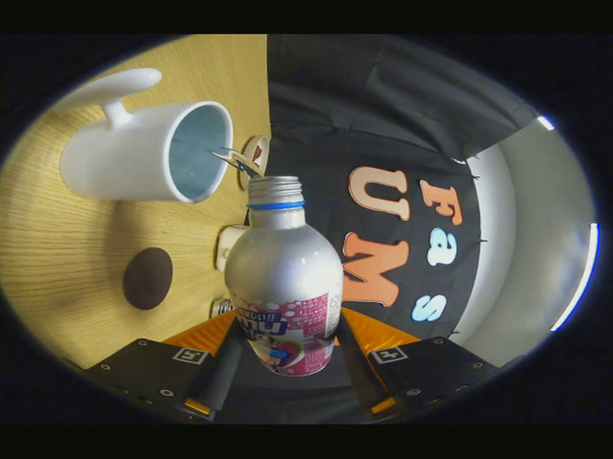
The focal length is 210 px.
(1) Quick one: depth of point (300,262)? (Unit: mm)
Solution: 95 millimeters or so.
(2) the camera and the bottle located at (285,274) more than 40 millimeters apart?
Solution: yes
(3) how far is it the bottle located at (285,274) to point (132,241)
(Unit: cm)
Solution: They're about 17.5 centimeters apart.
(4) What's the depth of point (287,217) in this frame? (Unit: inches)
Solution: That's 4.0 inches.
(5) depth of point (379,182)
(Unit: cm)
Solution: 86.9 centimeters, roughly.
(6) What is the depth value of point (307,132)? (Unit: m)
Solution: 0.821 meters or so.
